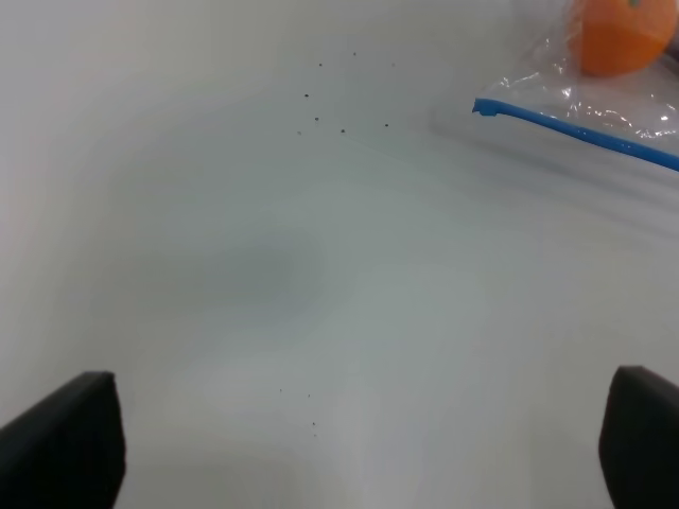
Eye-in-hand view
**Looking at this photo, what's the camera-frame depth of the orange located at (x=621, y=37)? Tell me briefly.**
Looks like 519 millimeters.

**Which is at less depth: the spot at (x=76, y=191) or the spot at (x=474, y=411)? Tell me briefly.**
Looks like the spot at (x=474, y=411).

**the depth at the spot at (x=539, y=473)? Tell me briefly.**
Maybe 331 millimeters.

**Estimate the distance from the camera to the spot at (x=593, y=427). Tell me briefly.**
346 millimeters.

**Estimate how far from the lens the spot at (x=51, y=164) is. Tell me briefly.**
About 465 millimeters.

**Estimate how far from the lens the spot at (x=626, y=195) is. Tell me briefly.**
Looks like 446 millimeters.

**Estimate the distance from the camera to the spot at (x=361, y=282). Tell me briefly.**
404 millimeters, roughly.

